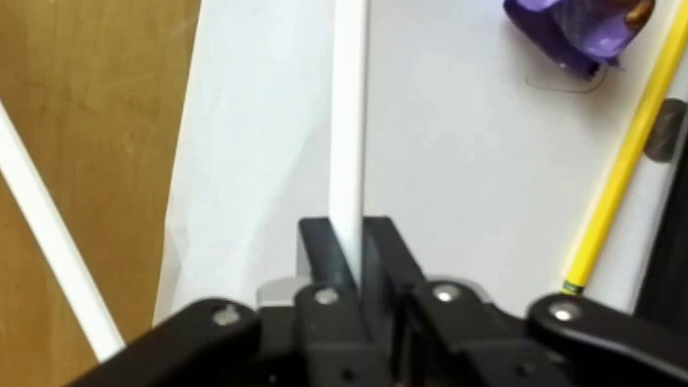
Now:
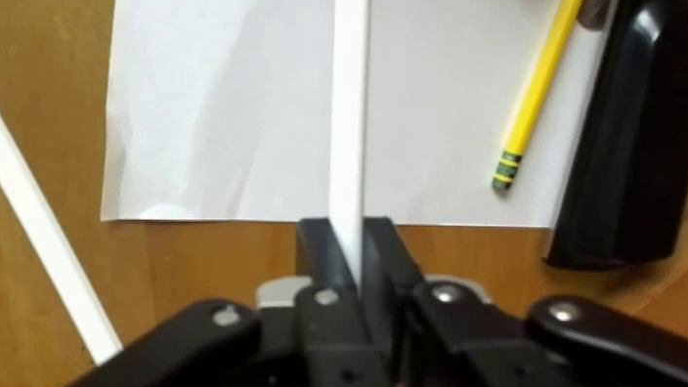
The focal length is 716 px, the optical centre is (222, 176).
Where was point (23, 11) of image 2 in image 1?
[93, 125]
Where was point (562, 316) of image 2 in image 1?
on the gripper
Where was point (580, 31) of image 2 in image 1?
[647, 162]
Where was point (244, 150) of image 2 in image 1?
hidden
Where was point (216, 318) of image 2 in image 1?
on the gripper
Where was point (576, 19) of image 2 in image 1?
[642, 150]
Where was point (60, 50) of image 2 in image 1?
[125, 163]
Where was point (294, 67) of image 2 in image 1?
hidden
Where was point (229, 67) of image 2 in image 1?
[288, 186]
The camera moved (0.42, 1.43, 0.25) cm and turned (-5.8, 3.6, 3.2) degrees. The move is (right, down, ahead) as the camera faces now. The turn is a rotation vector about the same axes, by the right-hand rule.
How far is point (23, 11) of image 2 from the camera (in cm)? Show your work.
In image 1: (93, 125)
Lens distortion: small
Without the rotation = (93, 125) rotated by (5.8, -3.6, -3.2) degrees = (39, 59)
Shift in y = 59 − 11 = 48 px
Pixels from centre = 59 − 176 = -117 px
Depth = (focal length × move down − pixels from centre × move ahead) ÷ shift = (716 × 1.43 − (-117) × 0.25) ÷ 48 = (1023.88 − (-29.25)) ÷ 48 = 1053.13 ÷ 48 = 21.9 cm
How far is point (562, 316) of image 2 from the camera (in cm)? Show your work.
In image 1: it moves with the camera, so can't triangulate
Estimated depth ≈ 11.8 cm
